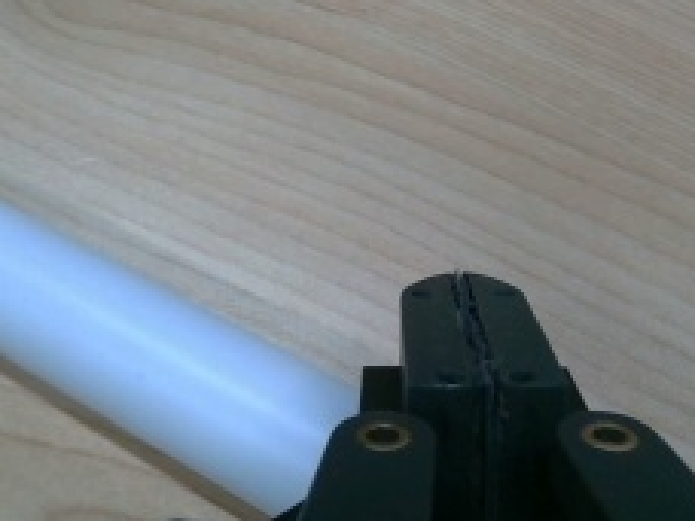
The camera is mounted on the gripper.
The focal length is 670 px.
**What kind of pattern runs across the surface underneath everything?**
It has a wavy wood-grain pattern in light brown tones.

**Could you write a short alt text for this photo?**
A closed black gripper above a wooden surface beside a smooth, pale cylinder.

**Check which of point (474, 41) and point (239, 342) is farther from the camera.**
point (474, 41)

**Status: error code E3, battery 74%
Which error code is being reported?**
Error code E3

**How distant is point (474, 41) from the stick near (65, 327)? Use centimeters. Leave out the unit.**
11.7

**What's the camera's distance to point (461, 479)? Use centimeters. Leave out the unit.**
7.6

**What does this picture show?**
It shows the black jaws of a gripper over a light wood-grain surface, with a pale bluish-white rounded bar lying at the left.

